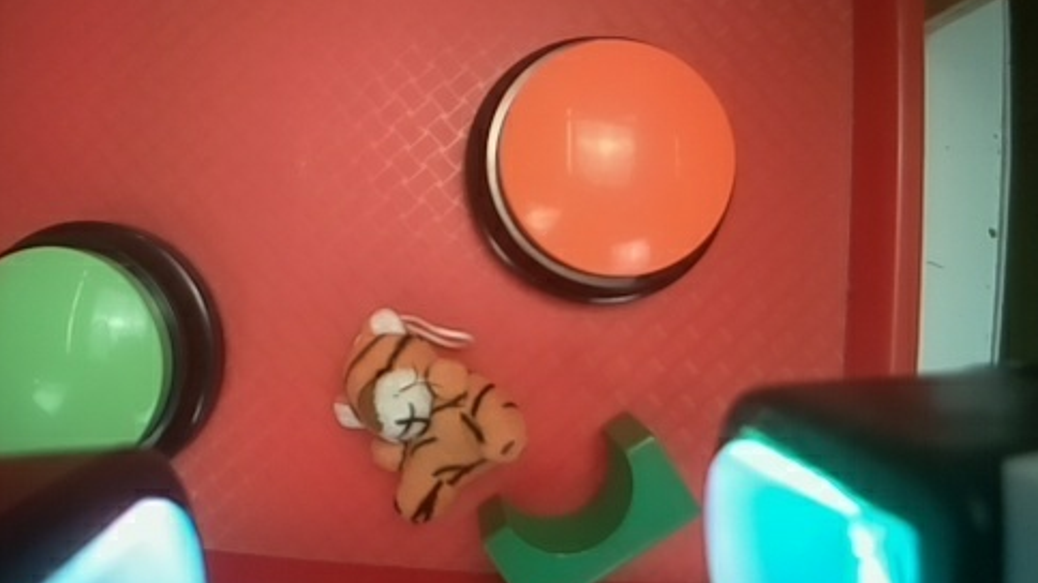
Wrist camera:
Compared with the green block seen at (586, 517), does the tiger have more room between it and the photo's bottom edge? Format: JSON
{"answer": "yes"}
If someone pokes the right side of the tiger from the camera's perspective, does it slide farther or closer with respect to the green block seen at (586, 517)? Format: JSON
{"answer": "farther"}
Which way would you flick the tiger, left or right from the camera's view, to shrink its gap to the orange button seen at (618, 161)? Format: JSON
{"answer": "right"}
